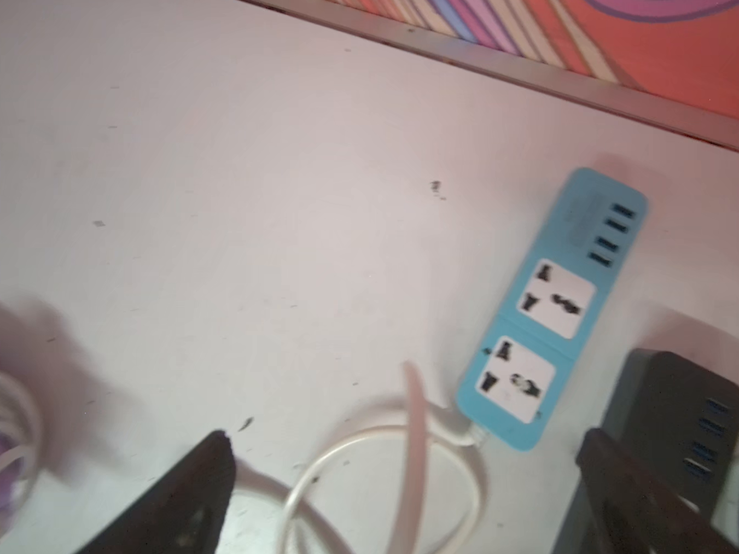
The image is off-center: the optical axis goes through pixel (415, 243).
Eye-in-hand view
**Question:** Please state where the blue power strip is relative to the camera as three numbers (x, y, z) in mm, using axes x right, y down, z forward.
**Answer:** 75, 56, 215

